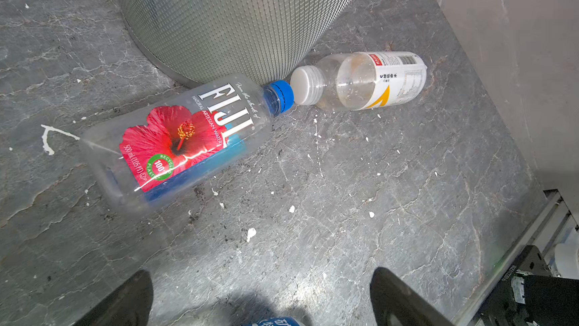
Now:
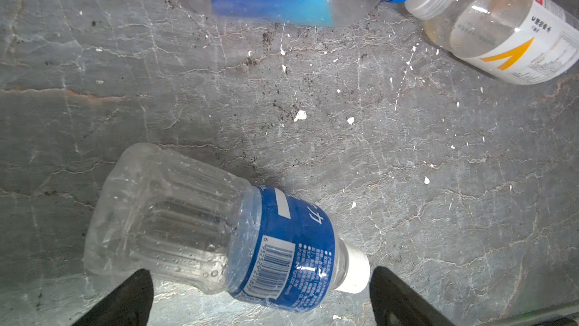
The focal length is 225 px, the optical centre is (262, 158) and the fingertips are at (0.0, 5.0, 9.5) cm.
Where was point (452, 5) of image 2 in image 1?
[325, 88]
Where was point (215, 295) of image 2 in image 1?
out of view
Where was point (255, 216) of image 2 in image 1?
out of view
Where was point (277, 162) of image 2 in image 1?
[248, 286]
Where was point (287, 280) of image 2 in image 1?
out of view
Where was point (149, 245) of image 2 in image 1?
out of view
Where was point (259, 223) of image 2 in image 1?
out of view
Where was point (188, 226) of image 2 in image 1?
out of view
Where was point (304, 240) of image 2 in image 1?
out of view
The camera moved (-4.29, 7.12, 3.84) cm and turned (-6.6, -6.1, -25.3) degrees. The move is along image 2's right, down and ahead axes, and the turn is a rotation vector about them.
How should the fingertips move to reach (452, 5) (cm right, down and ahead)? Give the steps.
In image 1: (325, 88)
Lens distortion: small
Corrected for the turn = (325, 88) rotated by (6.6, 6.1, 25.3) degrees = (386, 98)
Disparity in y = 98 - 5 = 93 px
Pixels from centre = 98 - 158 = -60 px
Depth = (focal length · move down - pixels from centre · move ahead) / disparity = (225 · 7.12 - (-60) · 3.84) / 93 = (1602 - (-230.4)) / 93 = 1832.4 / 93 = 19.7 cm
Right of the camera ≈ 16.7 cm
Down from the camera ≈ -12.6 cm
From the fingertips = (right, down, depth) - fingertips = (16.7, -12.6, 19.7) - (0.0, 5.0, 9.5) = (16.7, -17.6, 10.2) cm
If I closed now, would that point be between the fingertips? no
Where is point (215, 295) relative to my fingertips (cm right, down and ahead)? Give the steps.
In image 1: out of view, so can't triangulate
Estimated depth ≈ 16.0 cm
Right of the camera ≈ -3.3 cm
Down from the camera ≈ 9.1 cm
From the fingertips = (right, down, depth) - fingertips = (-3.3, 9.1, 16.0) - (0.0, 5.0, 9.5) = (-3.3, 4.1, 6.5) cm
If I closed now, would that point be between the fingertips? no
